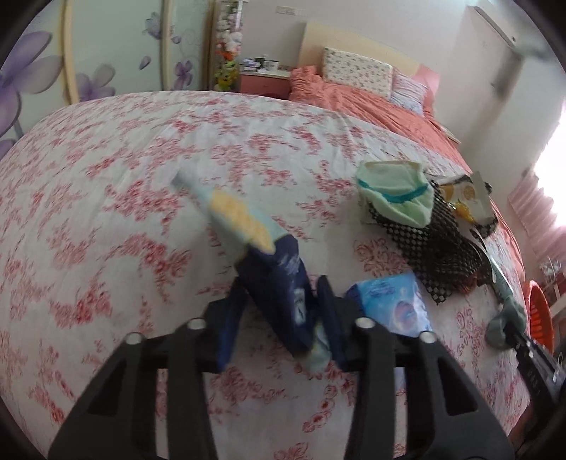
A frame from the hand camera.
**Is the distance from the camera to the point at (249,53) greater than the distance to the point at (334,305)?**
yes

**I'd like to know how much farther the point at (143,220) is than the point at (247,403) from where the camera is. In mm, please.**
My estimate is 55 mm.

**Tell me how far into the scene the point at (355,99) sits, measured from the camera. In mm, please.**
1292 mm from the camera.

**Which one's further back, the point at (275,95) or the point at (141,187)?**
That's the point at (275,95).

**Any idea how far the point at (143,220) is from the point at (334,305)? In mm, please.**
Around 146 mm, point to point.

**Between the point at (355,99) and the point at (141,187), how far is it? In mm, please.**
Approximately 1589 mm.

